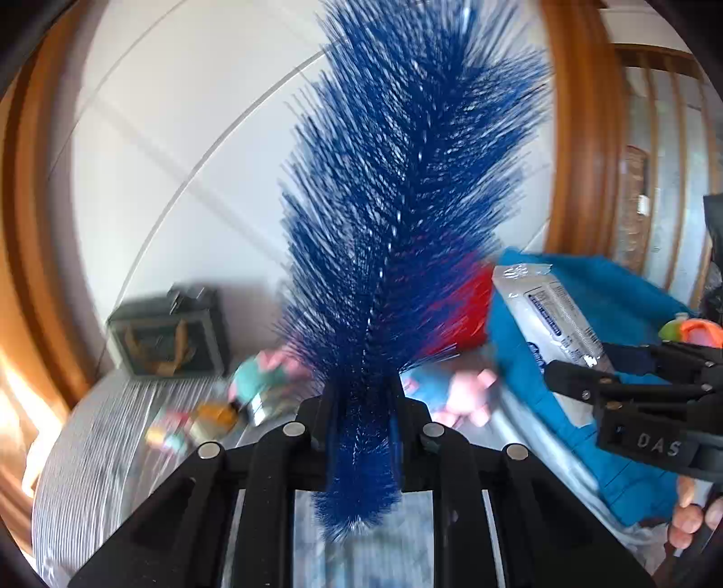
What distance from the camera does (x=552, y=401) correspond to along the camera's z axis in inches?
14.59

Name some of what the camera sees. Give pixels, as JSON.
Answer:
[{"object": "bushy blue brush", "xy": [407, 204]}]

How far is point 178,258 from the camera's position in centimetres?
53.0

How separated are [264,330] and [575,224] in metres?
1.039

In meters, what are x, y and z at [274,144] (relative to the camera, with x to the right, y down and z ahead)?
(-0.182, -0.341, 0.497)

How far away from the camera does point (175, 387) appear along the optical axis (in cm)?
51.4

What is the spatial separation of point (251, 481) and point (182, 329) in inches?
21.14

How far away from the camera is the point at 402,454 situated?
0.224 feet

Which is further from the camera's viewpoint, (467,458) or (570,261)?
(570,261)

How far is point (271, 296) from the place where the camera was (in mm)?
641

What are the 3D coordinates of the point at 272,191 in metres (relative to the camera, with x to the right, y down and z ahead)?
(-0.189, -0.246, 0.542)

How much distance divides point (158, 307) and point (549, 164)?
3.989 feet

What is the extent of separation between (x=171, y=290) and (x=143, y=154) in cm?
32.4

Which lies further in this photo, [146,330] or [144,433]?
[146,330]

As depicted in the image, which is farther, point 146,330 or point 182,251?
point 182,251

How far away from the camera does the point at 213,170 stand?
479 millimetres

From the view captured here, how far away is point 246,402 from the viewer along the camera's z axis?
45.9cm

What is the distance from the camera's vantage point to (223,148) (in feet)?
1.529
